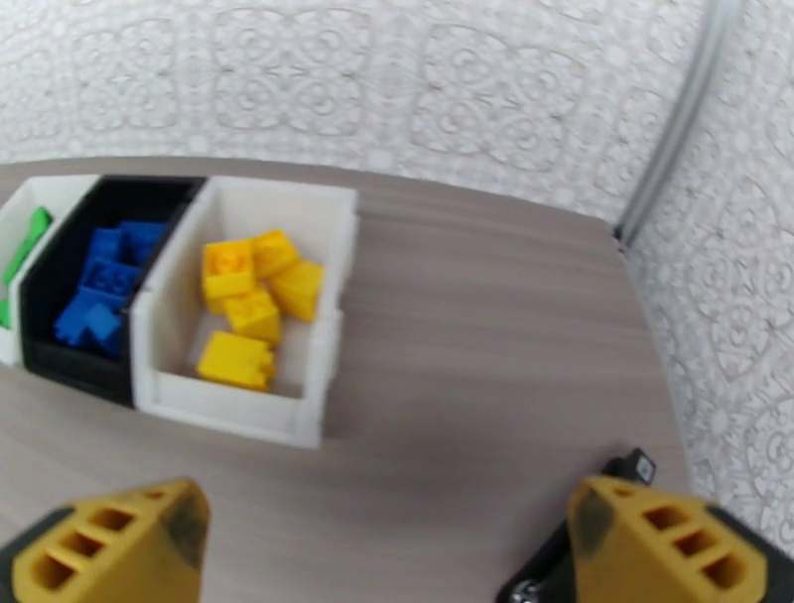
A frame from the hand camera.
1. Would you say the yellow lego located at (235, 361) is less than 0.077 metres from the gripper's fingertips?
No
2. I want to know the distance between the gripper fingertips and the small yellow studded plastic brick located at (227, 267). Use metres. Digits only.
0.210
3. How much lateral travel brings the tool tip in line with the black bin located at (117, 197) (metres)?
left 0.247
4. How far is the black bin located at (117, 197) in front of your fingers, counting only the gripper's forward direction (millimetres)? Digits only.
247
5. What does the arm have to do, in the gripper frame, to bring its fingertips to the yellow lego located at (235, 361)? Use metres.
left 0.102 / down 0.060 / forward 0.145
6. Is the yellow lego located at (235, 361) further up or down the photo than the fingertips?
Up
